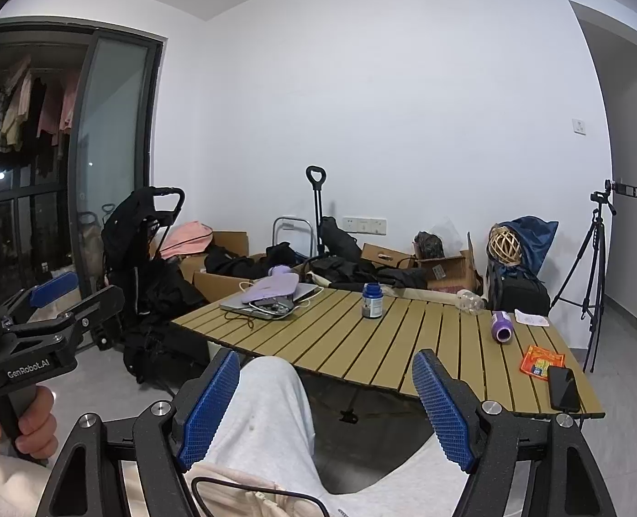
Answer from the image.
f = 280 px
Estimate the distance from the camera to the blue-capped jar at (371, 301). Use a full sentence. The estimated depth of the blue-capped jar at (371, 301) from the camera is 79.9 centimetres.
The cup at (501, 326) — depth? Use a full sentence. The distance from the camera to the cup at (501, 326) is 61.1 centimetres.
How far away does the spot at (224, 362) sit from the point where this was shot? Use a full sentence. From the lens, the spot at (224, 362) is about 10.3 centimetres away.
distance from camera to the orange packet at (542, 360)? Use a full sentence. The estimated depth of the orange packet at (542, 360) from the camera is 49.5 centimetres.
